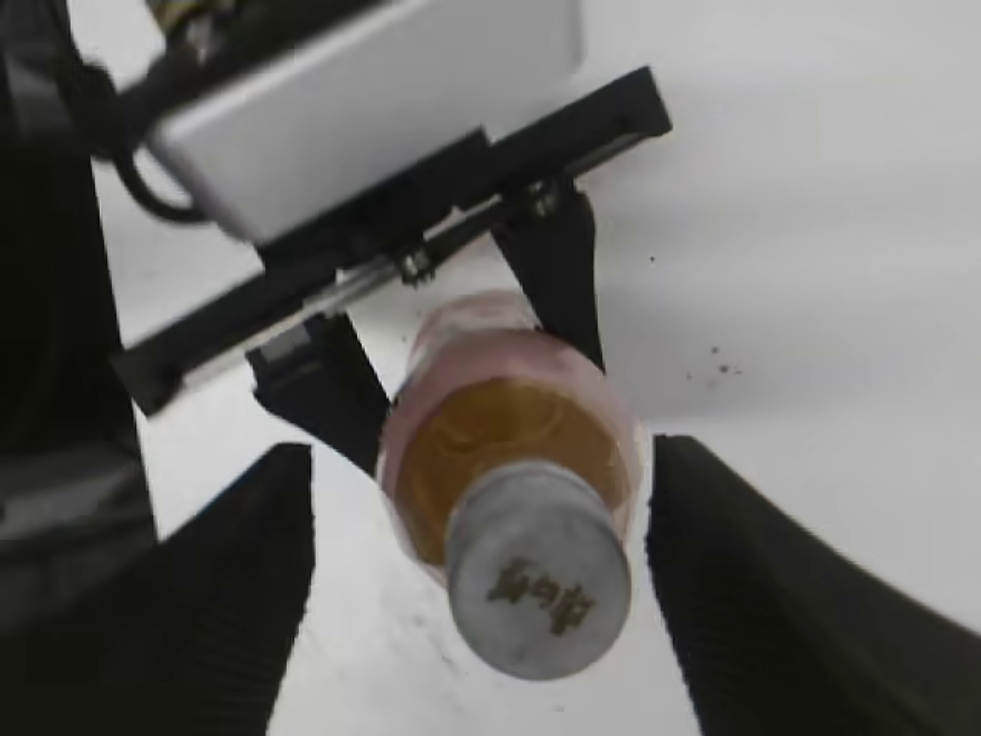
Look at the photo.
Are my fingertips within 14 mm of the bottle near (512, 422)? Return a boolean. False
